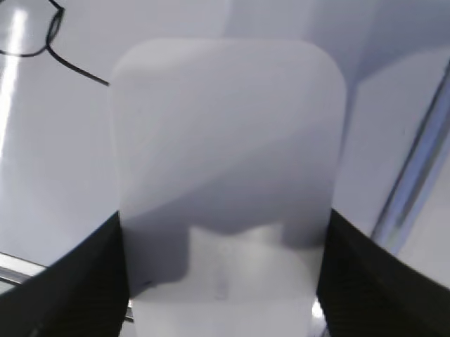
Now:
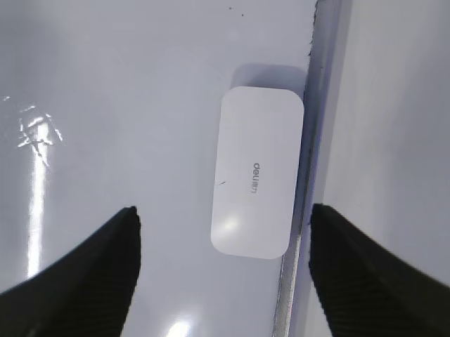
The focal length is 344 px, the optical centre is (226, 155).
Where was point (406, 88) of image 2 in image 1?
out of view
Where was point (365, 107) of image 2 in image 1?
out of view
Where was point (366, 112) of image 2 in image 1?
out of view
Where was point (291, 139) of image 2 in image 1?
out of view
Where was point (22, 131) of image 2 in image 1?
out of view
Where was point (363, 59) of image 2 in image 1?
out of view
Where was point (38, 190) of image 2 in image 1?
out of view
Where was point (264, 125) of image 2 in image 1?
out of view
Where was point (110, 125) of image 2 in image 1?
out of view
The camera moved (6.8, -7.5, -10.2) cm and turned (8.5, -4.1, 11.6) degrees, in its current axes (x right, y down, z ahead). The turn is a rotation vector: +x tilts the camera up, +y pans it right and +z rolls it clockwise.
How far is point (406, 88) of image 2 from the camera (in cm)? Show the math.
Match in image 1: out of view, so can't triangulate
Estimated depth ~ 27.3 cm
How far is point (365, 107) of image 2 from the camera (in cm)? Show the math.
Match in image 1: out of view, so can't triangulate
Estimated depth ~ 27.8 cm
